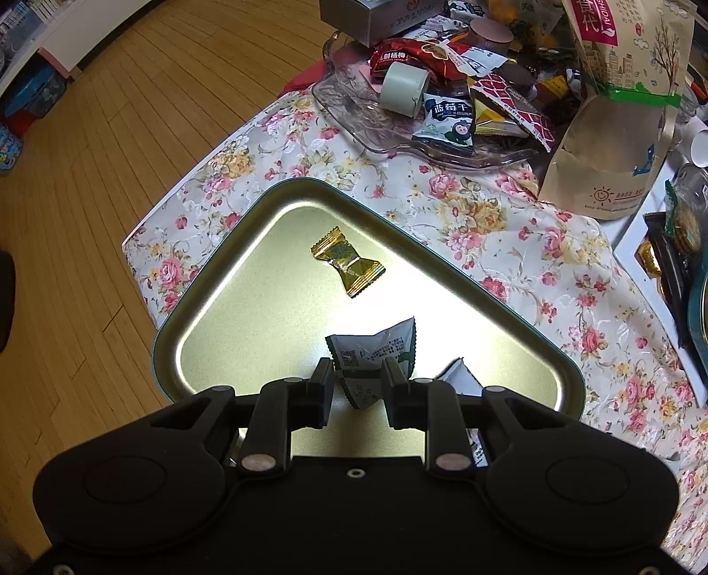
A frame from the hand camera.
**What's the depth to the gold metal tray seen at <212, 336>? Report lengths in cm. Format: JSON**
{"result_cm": 24.7}

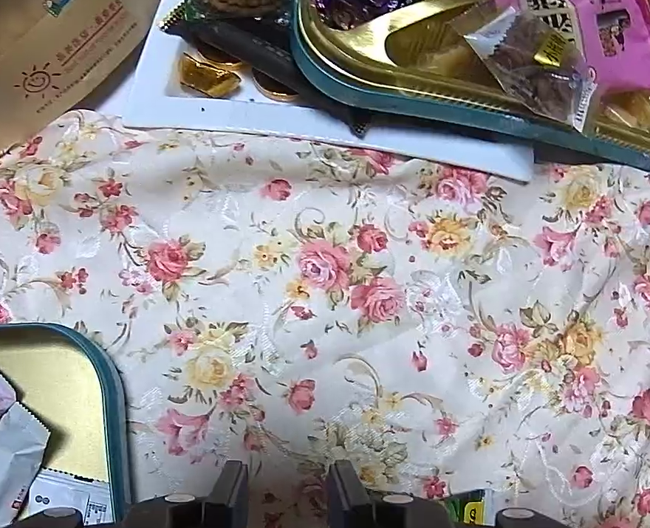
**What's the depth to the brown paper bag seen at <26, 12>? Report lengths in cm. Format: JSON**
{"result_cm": 23.5}

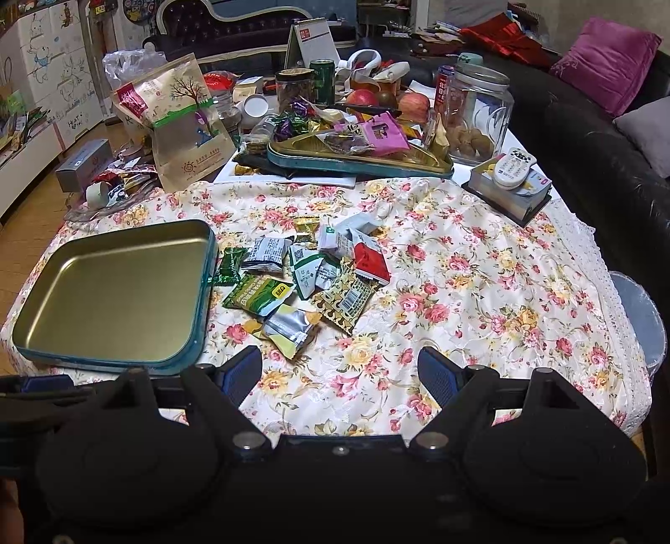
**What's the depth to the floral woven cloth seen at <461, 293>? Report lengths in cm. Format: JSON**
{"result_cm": 32.8}

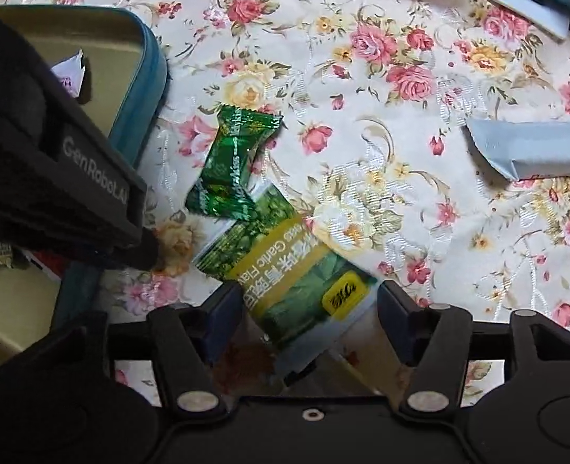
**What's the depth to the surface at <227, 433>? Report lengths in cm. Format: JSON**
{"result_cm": 5.4}

